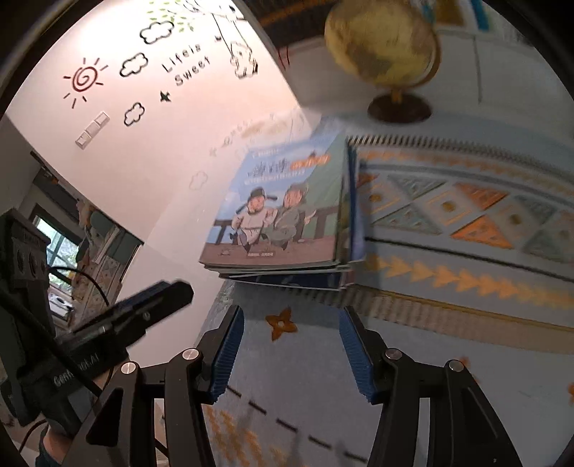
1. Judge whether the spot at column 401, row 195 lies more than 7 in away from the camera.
Yes
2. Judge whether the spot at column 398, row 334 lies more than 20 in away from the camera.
No
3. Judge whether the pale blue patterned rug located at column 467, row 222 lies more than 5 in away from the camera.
Yes
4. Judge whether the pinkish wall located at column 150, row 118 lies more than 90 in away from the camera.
No
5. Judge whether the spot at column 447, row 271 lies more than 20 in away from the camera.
No
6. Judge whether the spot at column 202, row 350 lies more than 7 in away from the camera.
No
